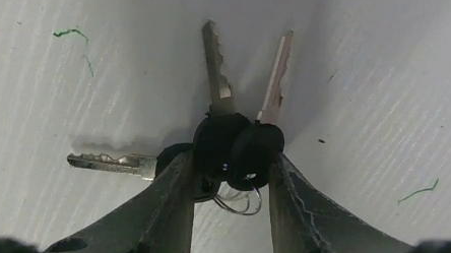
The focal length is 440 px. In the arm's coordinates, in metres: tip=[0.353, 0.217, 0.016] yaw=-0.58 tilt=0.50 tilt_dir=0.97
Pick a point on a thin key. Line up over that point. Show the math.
Thin key: pixel (220, 107)
Going straight down, the gripper lands at: (230, 160)
Offset right in the image ~ -0.003 m
Offset up in the image ~ 0.016 m
Image right, in the arm's axes = (cos(yaw), sin(yaw)) = (cos(-0.58), sin(-0.58)) = (0.836, -0.548)
Image up, in the arm's axes = (-sin(yaw), cos(yaw)) = (0.548, 0.836)
Move = offset right * image right + offset up * image up = -0.003 * (0.836, -0.548) + 0.016 * (0.548, 0.836) = (0.006, 0.015) m
New position = tip + move = (0.353, 0.217) + (0.006, 0.015) = (0.359, 0.232) m
Length of the move = sqrt(0.006**2 + 0.015**2) = 0.016 m
Lined up to begin with (within 0.02 m)? 0.016 < 0.02, so yes
